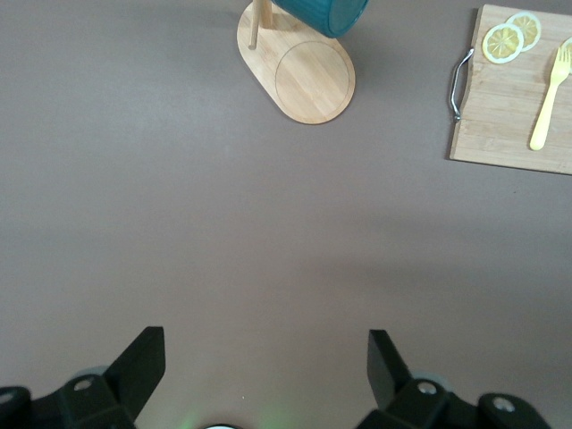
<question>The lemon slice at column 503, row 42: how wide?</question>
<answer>For the lemon slice at column 503, row 42, the width is 6.1 cm.</answer>
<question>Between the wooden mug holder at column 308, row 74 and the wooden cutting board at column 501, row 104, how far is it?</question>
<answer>The distance of the wooden cutting board at column 501, row 104 from the wooden mug holder at column 308, row 74 is about 31.7 cm.</answer>
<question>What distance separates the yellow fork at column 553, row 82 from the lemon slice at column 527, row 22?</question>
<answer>The straight-line distance between the yellow fork at column 553, row 82 and the lemon slice at column 527, row 22 is 10.2 cm.</answer>
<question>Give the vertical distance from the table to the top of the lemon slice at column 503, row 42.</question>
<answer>Measured up from the table, the highest point of the lemon slice at column 503, row 42 is at 2.4 cm.</answer>
